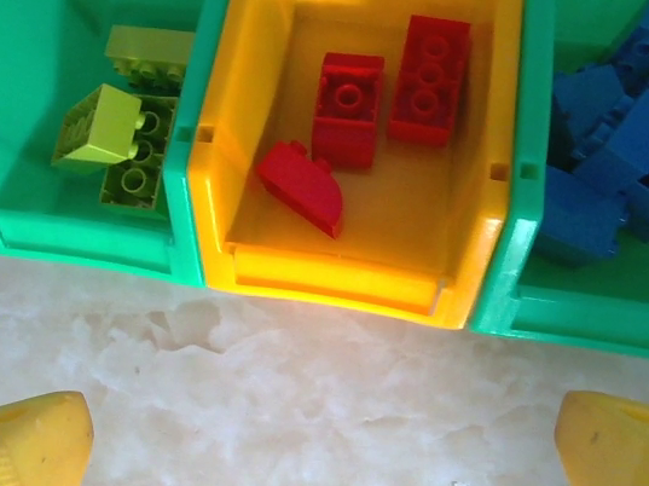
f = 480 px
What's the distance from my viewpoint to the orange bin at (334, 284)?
roughly 21.3cm
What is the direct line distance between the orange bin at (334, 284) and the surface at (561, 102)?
roughly 13.7cm
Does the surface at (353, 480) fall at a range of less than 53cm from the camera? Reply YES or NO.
YES
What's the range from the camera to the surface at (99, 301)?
roughly 26.0cm
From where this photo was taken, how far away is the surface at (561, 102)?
roughly 22.2cm
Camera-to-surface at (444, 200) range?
roughly 25.0cm
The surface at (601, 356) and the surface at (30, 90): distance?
roughly 31.7cm
